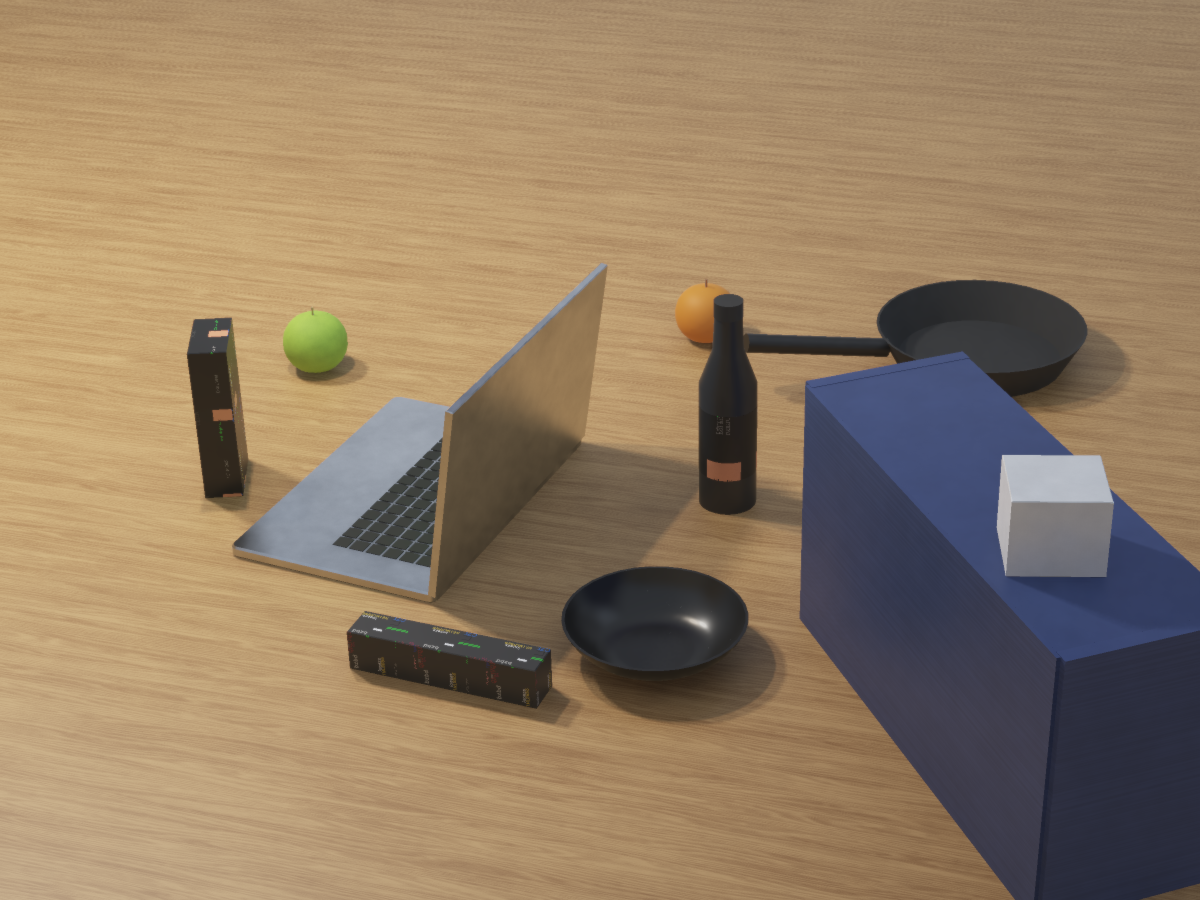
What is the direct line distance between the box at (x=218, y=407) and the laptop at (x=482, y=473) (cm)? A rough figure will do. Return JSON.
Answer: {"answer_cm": 32}
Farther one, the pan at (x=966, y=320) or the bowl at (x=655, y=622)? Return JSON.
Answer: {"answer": "pan"}
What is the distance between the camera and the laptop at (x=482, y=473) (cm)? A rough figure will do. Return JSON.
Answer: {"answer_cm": 220}
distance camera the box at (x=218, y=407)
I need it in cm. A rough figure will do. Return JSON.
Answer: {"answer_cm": 233}
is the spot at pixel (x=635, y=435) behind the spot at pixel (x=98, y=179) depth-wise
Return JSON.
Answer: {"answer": false}
